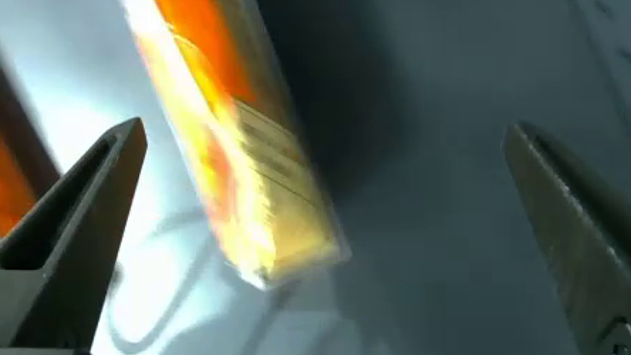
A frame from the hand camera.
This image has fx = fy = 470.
Estimate the camera's range to the point at x=50, y=70.
Estimated at 7.3 inches.
How much further from the lens than the point at x=269, y=195 is the point at x=428, y=127?
The gap is 2.5 inches.
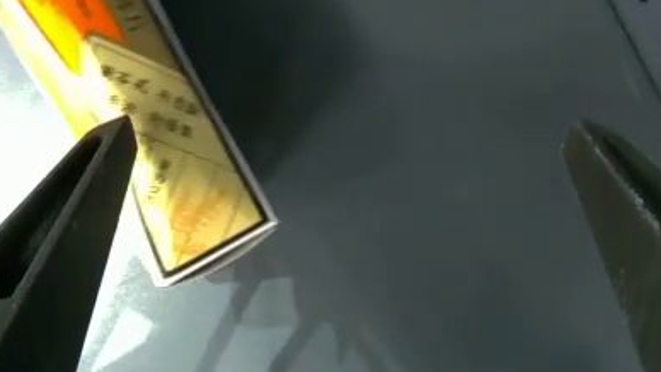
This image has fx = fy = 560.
Estimate the camera's range to the point at x=454, y=328.
Estimated at 9.0 inches.
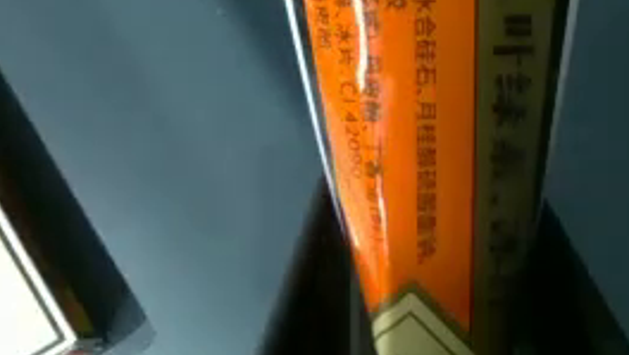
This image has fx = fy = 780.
Estimate the camera's range to the point at x=225, y=129.
Estimated at 11.5 inches.
